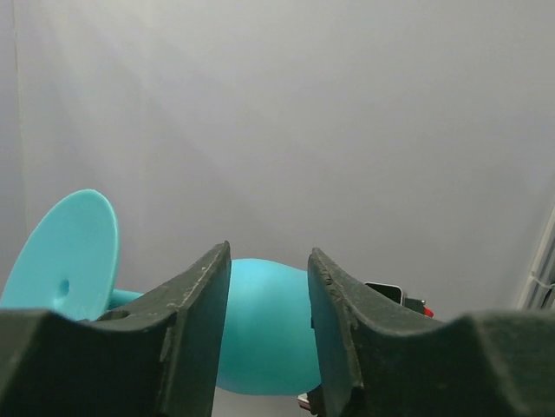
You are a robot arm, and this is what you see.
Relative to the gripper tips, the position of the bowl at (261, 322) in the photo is lower.
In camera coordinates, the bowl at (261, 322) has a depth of 6.9 in.
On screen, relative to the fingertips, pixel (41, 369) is lower.
